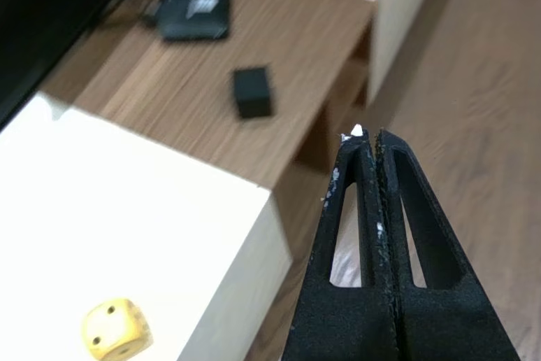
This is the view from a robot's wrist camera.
Is the small black cube more than 0.057 m in width? True or false?
false
Work out how far the yellow die is from the camera's viewpoint. In m, please.
0.439 m
